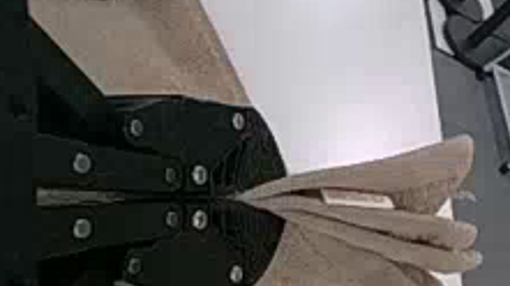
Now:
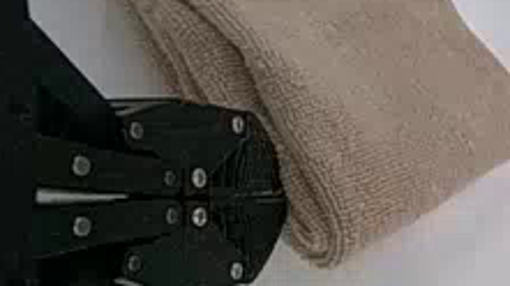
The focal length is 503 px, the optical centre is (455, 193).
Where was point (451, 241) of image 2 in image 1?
out of view
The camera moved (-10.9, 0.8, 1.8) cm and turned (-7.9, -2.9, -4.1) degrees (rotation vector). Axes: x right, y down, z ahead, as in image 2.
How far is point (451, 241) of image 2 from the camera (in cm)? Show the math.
Same point in image 1: out of view, so can't triangulate
Depth ≈ 30.1 cm
